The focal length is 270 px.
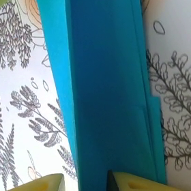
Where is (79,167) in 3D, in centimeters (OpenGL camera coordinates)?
(-0.6, -2.5, -9.4)

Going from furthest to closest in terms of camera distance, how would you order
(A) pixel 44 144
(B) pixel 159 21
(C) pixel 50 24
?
1. (A) pixel 44 144
2. (C) pixel 50 24
3. (B) pixel 159 21

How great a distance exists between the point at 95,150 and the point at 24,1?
0.260 feet

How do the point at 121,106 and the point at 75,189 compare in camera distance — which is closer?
the point at 121,106

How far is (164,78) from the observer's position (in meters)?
0.077

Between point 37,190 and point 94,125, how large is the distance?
0.028 meters

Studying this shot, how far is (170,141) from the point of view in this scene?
0.080 metres

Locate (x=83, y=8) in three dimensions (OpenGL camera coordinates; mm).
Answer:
(-4, 28, -86)

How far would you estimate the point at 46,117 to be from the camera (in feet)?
0.426

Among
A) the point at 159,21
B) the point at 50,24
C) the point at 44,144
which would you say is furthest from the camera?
the point at 44,144

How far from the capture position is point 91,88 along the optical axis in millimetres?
90

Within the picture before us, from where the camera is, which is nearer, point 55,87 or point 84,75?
point 84,75

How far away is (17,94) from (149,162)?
9.1 centimetres

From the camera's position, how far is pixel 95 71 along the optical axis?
88 millimetres

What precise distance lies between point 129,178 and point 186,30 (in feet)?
0.154

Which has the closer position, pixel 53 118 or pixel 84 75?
pixel 84 75

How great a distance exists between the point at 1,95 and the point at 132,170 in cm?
10.7

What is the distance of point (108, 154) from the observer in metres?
0.092

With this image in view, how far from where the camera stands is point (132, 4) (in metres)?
0.078

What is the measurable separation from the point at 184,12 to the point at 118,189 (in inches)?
2.04

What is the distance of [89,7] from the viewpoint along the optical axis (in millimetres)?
85

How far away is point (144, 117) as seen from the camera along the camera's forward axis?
8.3cm

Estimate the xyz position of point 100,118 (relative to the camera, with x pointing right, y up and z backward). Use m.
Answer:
(0.002, -0.008, -0.091)
